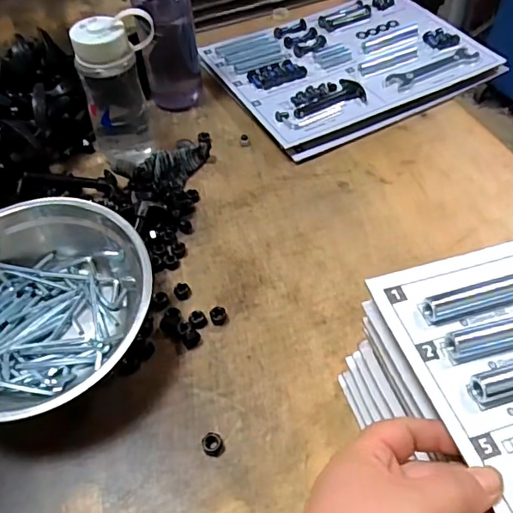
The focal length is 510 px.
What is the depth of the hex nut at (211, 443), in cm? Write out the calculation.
Edge pixels: (213, 431), (213, 457)
Physical span ≈ 2.1 cm
Span in the image = 457 − 431 = 26 px
Depth = focal length × physical span ÷ span in the image = 510 × 2.1 ÷ 26 = 41.2 cm
